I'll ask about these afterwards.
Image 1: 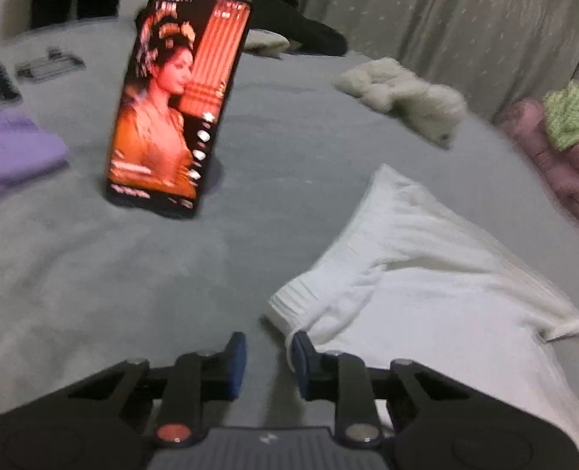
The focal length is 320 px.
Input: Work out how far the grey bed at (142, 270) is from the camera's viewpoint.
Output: 175 mm.
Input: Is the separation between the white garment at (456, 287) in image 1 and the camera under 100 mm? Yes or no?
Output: No.
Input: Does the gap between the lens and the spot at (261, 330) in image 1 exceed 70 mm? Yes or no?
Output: Yes.
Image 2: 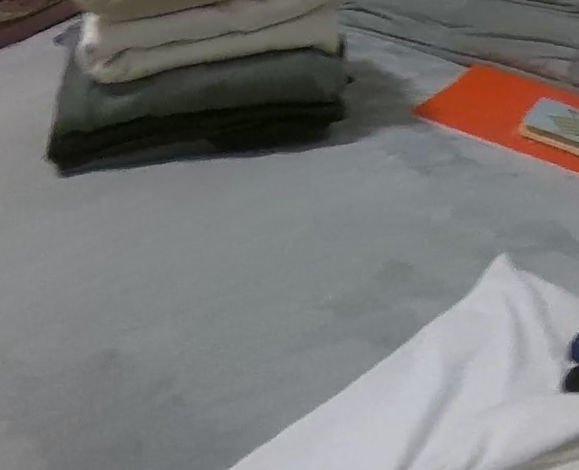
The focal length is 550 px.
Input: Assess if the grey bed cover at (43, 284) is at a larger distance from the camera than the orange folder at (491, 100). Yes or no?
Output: No.
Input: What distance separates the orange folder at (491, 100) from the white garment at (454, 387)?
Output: 342 mm.
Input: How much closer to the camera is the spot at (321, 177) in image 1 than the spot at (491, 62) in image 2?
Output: 215 mm.
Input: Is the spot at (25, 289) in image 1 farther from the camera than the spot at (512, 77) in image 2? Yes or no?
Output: No.
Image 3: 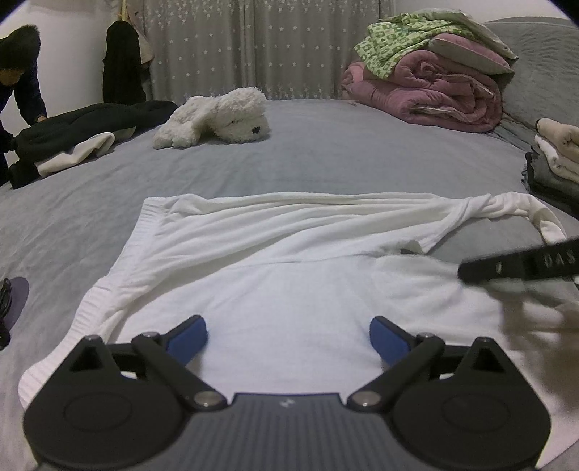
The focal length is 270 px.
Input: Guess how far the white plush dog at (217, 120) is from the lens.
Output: 493 mm.
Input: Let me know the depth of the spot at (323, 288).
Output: 177 mm.
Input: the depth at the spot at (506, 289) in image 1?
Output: 277 mm.
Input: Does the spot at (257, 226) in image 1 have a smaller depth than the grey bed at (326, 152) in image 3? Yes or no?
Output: Yes.
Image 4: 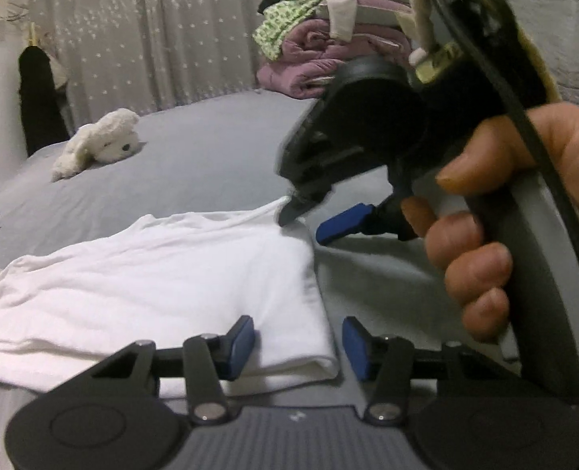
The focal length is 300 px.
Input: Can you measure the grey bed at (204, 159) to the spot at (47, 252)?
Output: 279 mm.
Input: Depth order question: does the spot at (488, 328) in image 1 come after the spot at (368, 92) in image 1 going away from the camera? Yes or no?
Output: No.
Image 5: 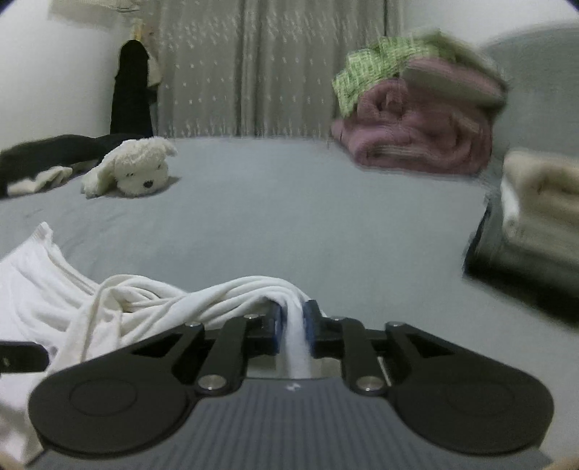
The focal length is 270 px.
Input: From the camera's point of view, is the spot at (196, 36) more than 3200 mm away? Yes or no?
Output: No.
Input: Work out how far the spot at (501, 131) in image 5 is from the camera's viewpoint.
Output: 649 mm.
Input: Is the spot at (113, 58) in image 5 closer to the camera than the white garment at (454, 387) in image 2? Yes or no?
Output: No.
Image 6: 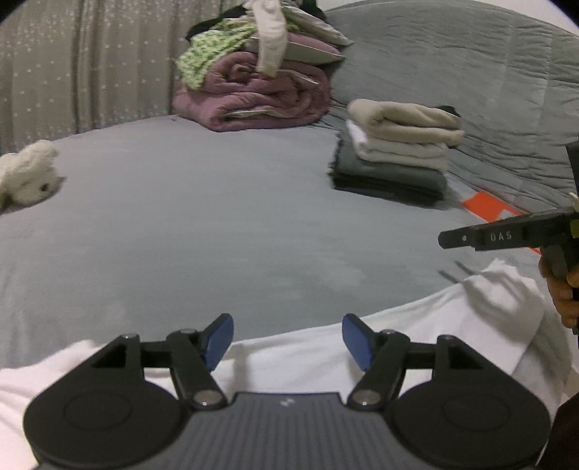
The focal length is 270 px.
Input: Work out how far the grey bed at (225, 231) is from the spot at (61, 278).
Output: 199 mm.
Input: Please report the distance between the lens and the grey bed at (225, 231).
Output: 312 mm.
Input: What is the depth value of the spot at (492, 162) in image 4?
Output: 81 mm.
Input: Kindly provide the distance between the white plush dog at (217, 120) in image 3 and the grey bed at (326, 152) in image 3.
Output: 238 mm.
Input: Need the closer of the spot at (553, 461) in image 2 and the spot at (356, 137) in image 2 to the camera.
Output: The spot at (553, 461) in image 2.
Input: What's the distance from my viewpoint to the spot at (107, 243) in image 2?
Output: 294 mm.
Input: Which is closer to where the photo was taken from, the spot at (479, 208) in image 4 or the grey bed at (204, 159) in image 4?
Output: The spot at (479, 208) in image 4.
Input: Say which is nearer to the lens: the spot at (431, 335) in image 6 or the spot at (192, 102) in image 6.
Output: The spot at (431, 335) in image 6.
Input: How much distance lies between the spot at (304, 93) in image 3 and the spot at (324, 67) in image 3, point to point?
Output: 310 mm.
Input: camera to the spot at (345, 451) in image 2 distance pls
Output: 172 mm.
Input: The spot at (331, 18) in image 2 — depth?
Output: 363 mm.
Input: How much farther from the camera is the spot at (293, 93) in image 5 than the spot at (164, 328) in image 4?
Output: 1928 mm.
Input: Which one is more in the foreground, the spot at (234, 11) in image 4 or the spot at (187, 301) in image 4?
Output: The spot at (187, 301) in image 4.
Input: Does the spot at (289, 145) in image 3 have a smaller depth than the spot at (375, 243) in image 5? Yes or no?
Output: No.
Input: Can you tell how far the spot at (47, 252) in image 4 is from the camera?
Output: 272 mm.
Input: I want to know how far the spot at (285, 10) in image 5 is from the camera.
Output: 1715 mm.
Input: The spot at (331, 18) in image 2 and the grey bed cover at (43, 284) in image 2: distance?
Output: 252 mm.
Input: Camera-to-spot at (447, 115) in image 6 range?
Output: 360 mm.
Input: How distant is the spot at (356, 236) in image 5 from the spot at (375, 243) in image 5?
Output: 28 mm.
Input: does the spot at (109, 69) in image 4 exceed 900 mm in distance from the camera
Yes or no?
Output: Yes.
